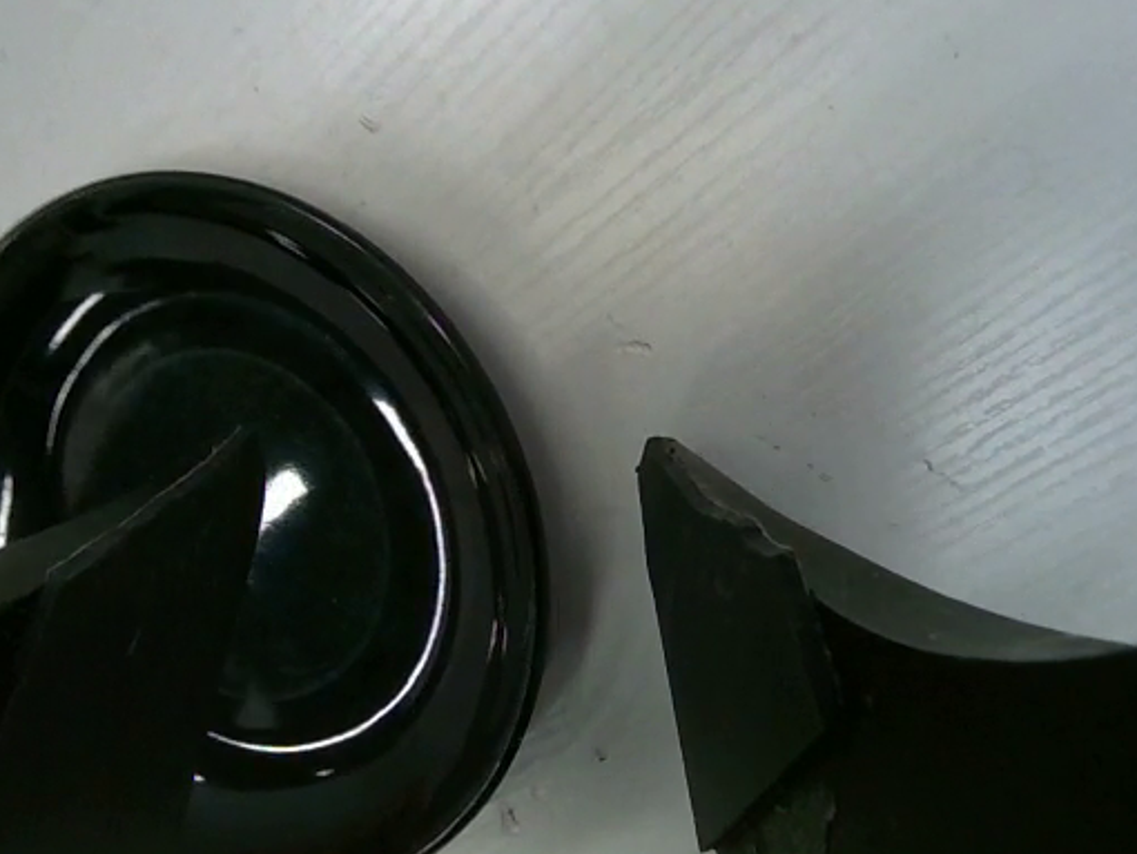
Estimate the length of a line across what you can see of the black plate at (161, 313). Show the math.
Physical span: about 14.5 cm
Edges: (18, 228), (480, 806)
Apparent span = sqrt((480 - 18)^2 + (806 - 228)^2) = 740 px
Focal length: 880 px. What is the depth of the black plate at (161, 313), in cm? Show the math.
Distance = focal length * physical span / apparent span = 880 * 14.5 / 740 = 17.2 cm
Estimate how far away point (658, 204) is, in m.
0.149
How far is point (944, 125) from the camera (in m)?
0.133
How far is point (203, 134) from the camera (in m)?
0.177
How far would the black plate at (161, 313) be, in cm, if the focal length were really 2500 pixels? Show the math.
Distance = focal length * physical span / apparent span = 2500 * 14.5 / 740 = 49.0 cm
